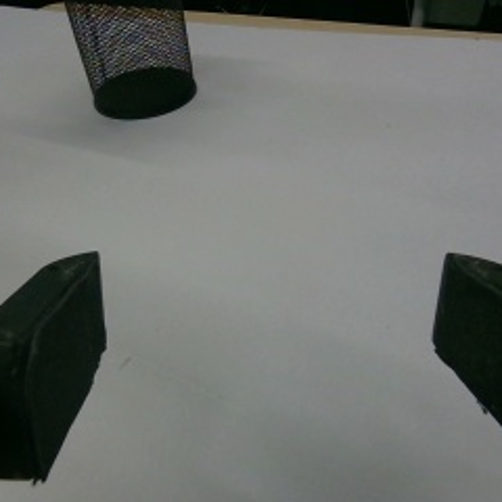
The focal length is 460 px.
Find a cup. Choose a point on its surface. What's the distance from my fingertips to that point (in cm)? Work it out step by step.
Where the fingertips would meet: pixel (264, 285), depth ≈ 11.2 cm
Cup: pixel (130, 32), depth ≈ 29.8 cm
Ahead = object depth − fingertip depth = 29.8 − 11.2 = 18.6 cm
Right of the fingertips ≈ -7.3 cm
Down from the fingertips ≈ -15.3 cm
Distance = √(ahead² + right² + down²) = √(18.6² + (-7.3)² + (-15.3)²) = 25.2 cm
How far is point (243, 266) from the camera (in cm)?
21.9
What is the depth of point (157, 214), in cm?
25.4
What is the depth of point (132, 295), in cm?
21.2
